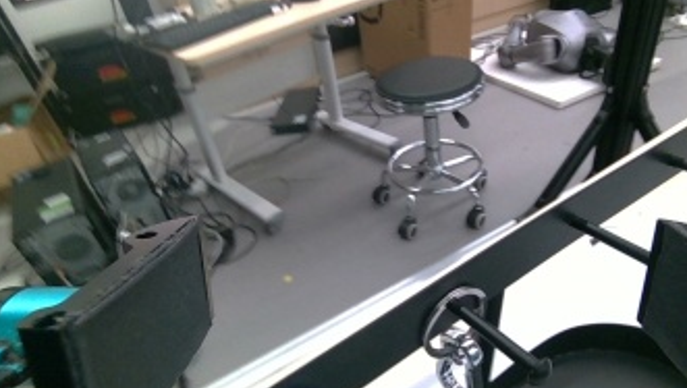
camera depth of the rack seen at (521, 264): 0.17 m.
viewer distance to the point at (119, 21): 1.45 m.
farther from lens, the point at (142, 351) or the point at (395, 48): The point at (395, 48).
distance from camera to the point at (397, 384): 0.34 m.
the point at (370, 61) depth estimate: 2.51 m.
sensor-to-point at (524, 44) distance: 2.27 m.
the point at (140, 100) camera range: 2.42 m.
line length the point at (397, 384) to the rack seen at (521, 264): 0.21 m.
